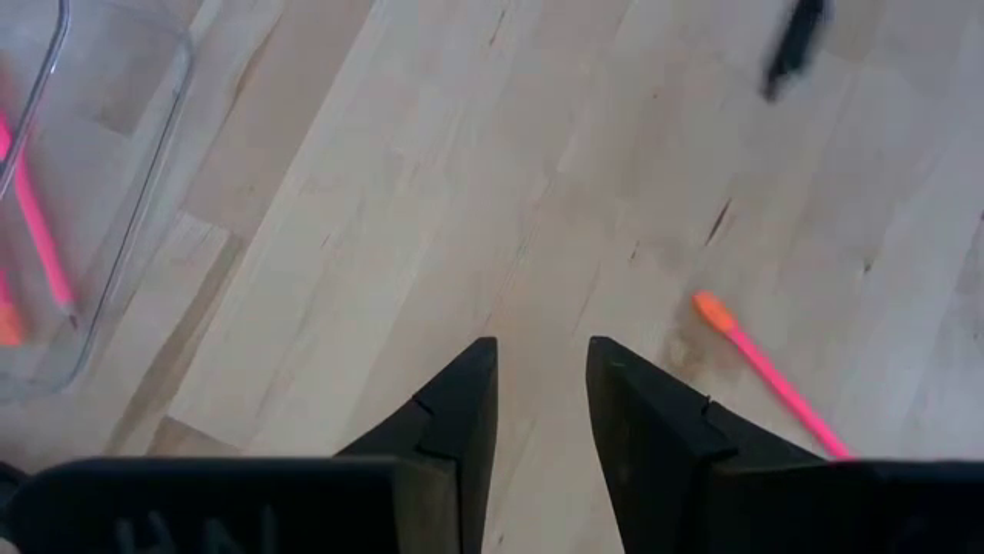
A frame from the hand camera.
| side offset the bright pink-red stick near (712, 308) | right by 11.3 centimeters |
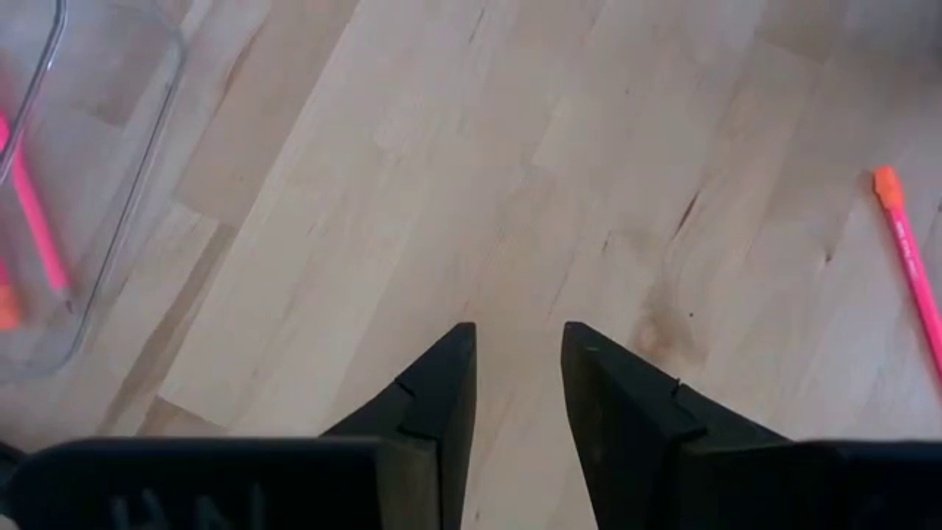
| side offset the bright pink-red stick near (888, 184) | right by 23.9 centimeters |
